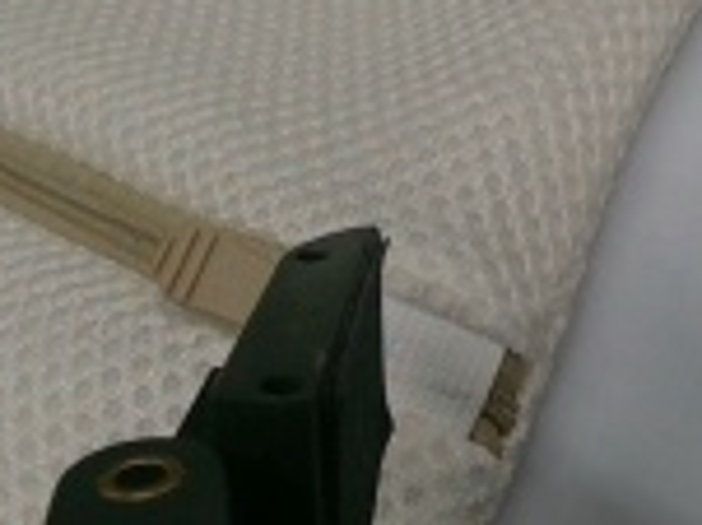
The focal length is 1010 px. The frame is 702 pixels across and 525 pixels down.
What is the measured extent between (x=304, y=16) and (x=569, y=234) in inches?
2.71

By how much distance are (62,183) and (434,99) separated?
6.1cm

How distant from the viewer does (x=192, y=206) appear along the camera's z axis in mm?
151

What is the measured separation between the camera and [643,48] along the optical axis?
0.512 feet

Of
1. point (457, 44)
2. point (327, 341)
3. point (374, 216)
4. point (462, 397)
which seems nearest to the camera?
point (327, 341)

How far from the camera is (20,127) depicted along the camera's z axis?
0.576 feet

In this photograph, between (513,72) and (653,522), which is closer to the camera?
(653,522)

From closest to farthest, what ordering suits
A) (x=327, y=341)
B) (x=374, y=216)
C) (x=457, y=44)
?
(x=327, y=341)
(x=374, y=216)
(x=457, y=44)

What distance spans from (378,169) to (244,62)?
4.2cm

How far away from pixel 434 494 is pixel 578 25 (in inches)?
3.36

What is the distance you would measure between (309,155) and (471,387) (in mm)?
53

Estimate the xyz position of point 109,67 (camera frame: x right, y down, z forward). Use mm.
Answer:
(-41, -33, 180)

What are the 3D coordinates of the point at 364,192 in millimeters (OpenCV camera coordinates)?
(2, -10, 144)

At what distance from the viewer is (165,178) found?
0.518ft

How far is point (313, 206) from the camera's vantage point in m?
0.144

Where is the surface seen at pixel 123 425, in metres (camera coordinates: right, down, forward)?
(-0.027, 0.020, 0.127)

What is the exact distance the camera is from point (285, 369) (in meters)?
0.077

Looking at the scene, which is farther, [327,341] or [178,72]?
[178,72]

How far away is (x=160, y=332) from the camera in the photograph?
13.7 cm

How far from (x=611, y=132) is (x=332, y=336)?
0.275 feet

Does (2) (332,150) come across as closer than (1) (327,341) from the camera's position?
No

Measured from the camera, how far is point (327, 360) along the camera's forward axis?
0.079 m

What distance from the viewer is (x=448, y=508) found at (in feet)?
0.356
